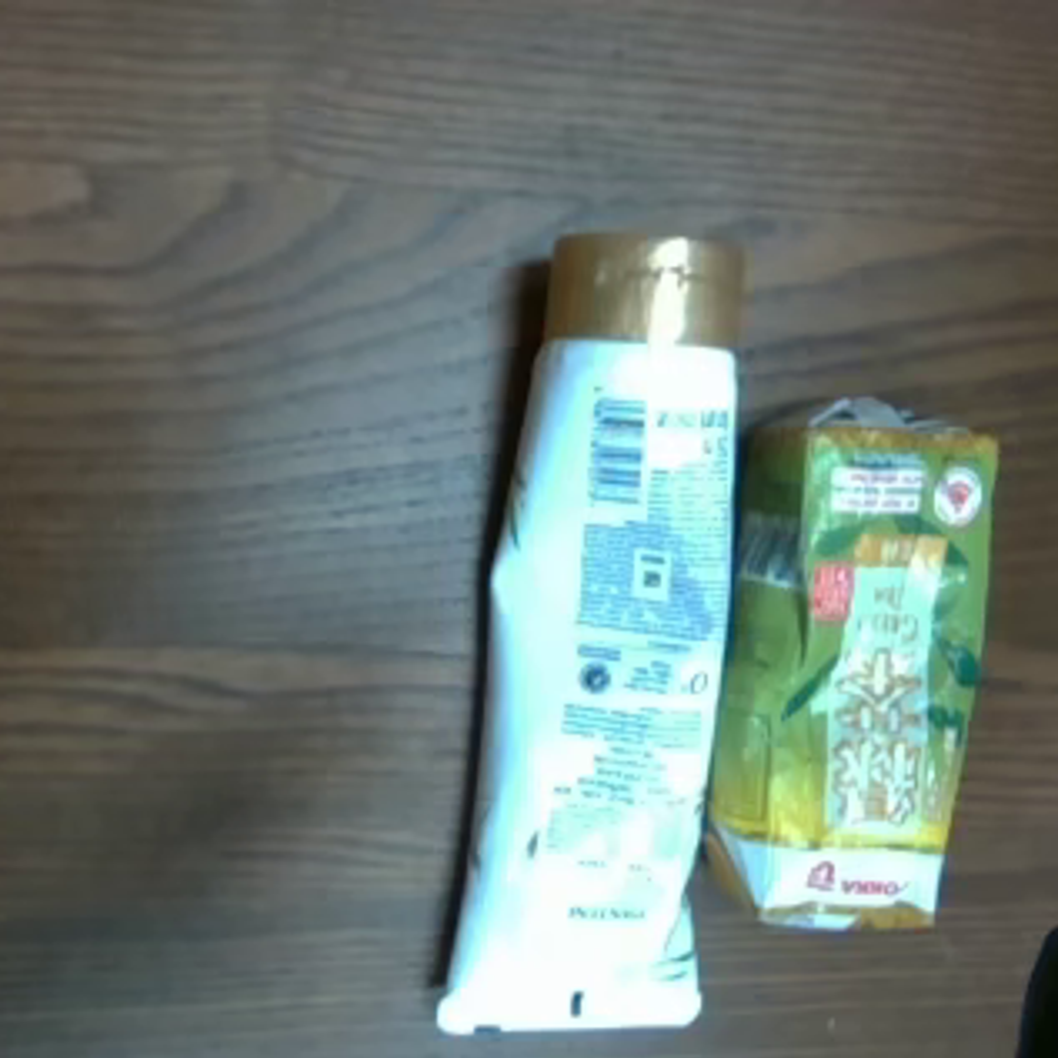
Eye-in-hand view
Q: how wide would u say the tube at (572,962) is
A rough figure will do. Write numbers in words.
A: Fifty-eight millimetres
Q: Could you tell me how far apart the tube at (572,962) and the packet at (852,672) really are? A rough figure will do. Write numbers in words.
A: One hundred five millimetres
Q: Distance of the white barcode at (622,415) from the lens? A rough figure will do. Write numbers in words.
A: Two hundred fifty-seven millimetres
